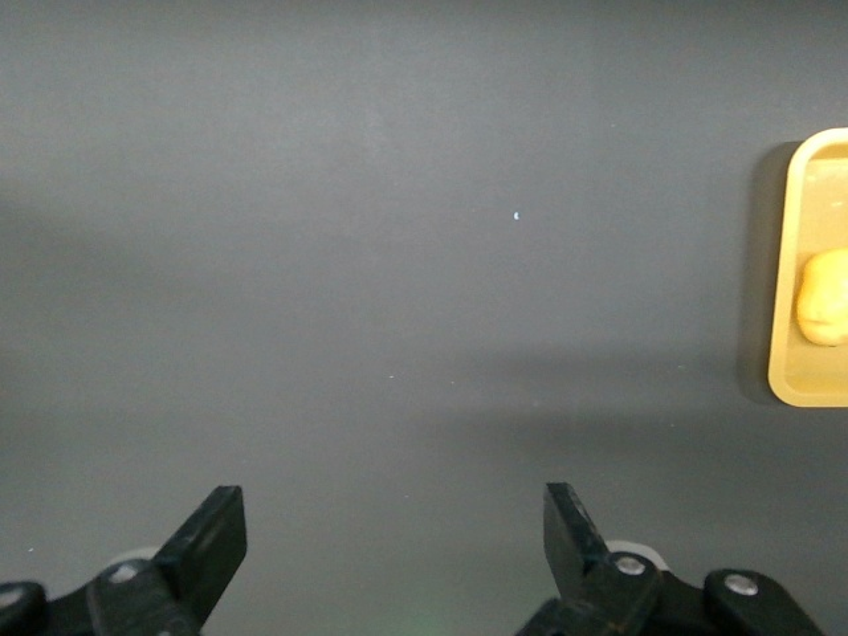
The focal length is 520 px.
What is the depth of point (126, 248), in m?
0.560
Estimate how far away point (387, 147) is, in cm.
51.8
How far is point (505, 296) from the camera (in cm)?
53.6
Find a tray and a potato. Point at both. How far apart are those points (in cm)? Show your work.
Tray: pixel (785, 278), depth ≈ 49.5 cm
Potato: pixel (824, 298), depth ≈ 48.7 cm
Difference in the image plane ≈ 3.8 cm
Depth difference = 49.5 − 48.7 = 0.8 cm
Straight-line distance = √(difference in the image plane² + depth difference²) = √(3.8² + 0.8²) = 3.9 cm
